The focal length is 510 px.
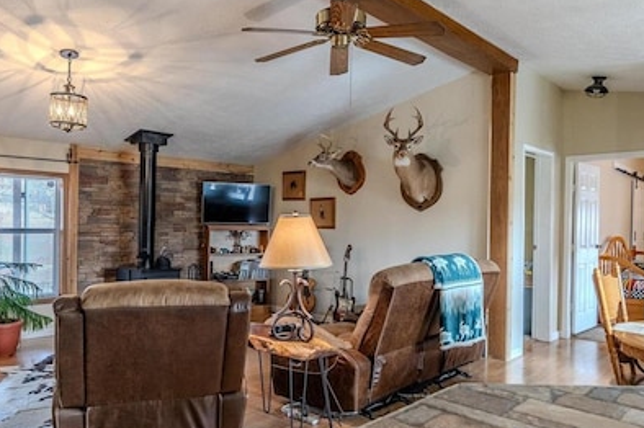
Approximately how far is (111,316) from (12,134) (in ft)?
13.4

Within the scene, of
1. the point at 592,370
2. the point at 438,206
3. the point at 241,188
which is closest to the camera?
the point at 592,370

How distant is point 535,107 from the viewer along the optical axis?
17.8 ft

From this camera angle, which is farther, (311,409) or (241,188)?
(241,188)

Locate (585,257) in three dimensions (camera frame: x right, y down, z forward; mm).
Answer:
(3153, 524, 6207)

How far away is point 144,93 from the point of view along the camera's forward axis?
4.86 meters

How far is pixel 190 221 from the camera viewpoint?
690cm

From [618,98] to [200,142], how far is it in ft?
15.9

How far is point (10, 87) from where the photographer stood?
14.4 feet

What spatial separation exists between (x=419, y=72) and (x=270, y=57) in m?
2.40

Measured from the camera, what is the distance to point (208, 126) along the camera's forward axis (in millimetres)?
5906

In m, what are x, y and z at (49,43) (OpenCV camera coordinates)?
(-2.01, -1.26, 3.72)

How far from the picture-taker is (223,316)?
2475 mm

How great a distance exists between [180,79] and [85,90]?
88 cm

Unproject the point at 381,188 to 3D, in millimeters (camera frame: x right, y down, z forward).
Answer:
(704, -299, 6124)

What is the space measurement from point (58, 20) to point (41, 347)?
133 inches

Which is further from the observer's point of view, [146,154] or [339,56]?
[146,154]

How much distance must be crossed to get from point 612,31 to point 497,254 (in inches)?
83.2

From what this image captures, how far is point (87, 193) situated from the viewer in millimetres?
5940

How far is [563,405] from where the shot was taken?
3.87 feet

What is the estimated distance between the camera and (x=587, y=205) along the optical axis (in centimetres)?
621

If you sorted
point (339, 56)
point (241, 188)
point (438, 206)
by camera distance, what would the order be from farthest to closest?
point (241, 188), point (438, 206), point (339, 56)

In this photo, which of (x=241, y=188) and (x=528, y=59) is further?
(x=241, y=188)
